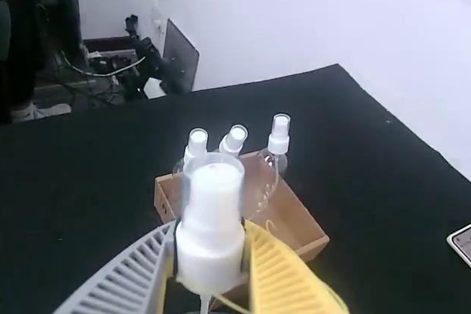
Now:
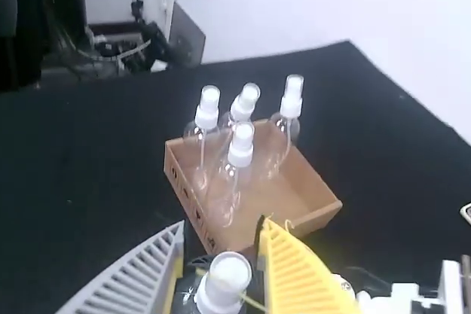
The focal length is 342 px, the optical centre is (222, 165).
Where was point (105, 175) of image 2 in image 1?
[95, 210]
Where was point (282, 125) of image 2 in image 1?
[270, 161]
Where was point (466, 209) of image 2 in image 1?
[452, 237]
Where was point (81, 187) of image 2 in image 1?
[71, 223]
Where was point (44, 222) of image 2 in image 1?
[34, 262]
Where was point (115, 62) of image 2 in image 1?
[109, 79]
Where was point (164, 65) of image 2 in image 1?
[158, 82]
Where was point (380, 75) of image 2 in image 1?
[369, 101]
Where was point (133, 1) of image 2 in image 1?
[127, 16]
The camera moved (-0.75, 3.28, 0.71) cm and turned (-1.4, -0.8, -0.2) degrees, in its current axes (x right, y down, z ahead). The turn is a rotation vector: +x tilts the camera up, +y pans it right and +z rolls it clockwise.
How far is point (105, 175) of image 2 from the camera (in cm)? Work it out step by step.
Same point in image 1: (95, 210)
Lens distortion: small
Without the rotation = (95, 210) rotated by (1.4, 0.8, 0.2) degrees = (101, 201)
Shift in y = 201 - 175 = 26 px
Pixels from centre = 201 - 165 = 36 px
Depth = (focal length * move down - pixels from centre * move ahead) / shift = (342 * 3.28 - 36 * 0.71) / 26 = (1121.76 - 25.56) / 26 = 1096.2 / 26 = 42.2 cm
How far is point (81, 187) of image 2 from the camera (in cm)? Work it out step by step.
Same point in image 1: (71, 223)
Lens distortion: small
Without the rotation = (71, 223) rotated by (1.4, 0.8, 0.2) degrees = (77, 214)
Shift in y = 214 - 187 = 27 px
Pixels from centre = 214 - 165 = 49 px
Depth = (focal length * move down - pixels from centre * move ahead) / shift = (342 * 3.28 - 49 * 0.71) / 27 = (1121.76 - 34.79) / 27 = 1086.97 / 27 = 40.3 cm
